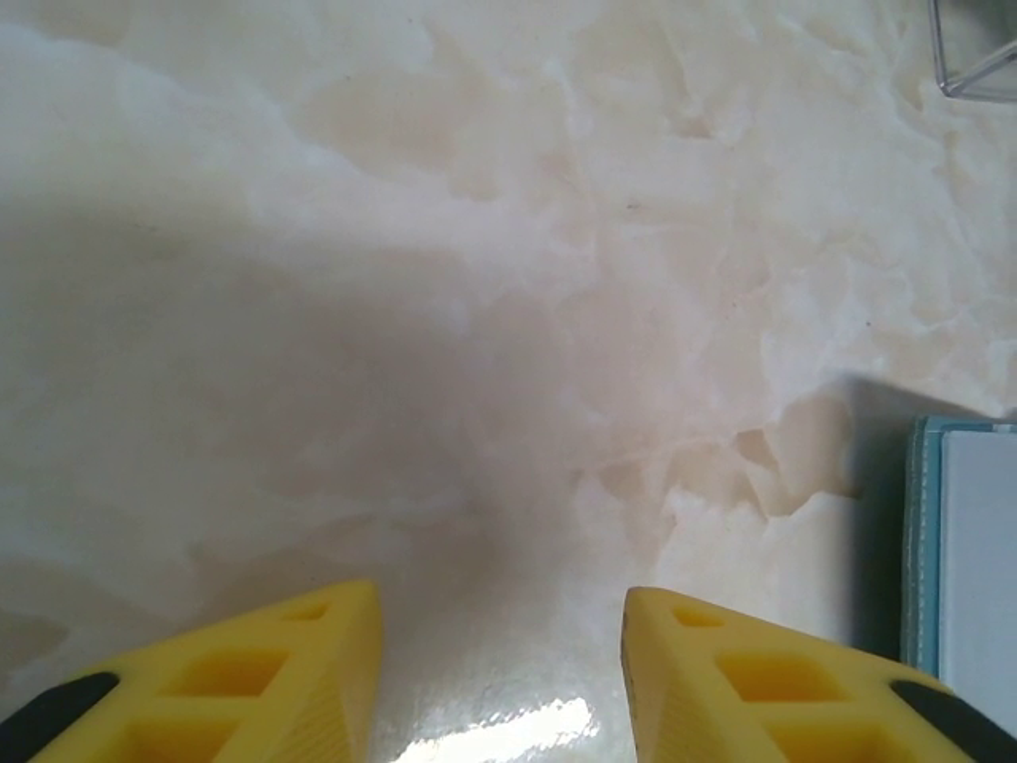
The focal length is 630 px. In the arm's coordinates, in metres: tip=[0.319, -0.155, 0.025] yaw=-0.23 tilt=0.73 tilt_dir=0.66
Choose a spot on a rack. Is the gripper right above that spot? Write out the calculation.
Rack: at (978, 56)
Spot straight below the gripper: (467, 597)
Error right in the picture ≈ 0.167 m
Error up in the picture ≈ 0.144 m
Picture right, in the arm's axes = (cos(yaw), sin(yaw)) = (cos(-0.23), sin(-0.23)) = (0.974, -0.228)
Picture up, in the arm's axes = (-sin(yaw), cos(yaw)) = (0.228, 0.974)
Move = error right × picture right + error up × picture up = 0.167 × (0.974, -0.228) + 0.144 × (0.228, 0.974) = (0.195, 0.102) m
Goal = tip + move = (0.319, -0.155) + (0.195, 0.102) = (0.514, -0.053) m
Distance to move = √(0.195² + 0.102²) = 0.220 m
Lined up (within 0.02 m)? 0.220 ≥ 0.02, so no
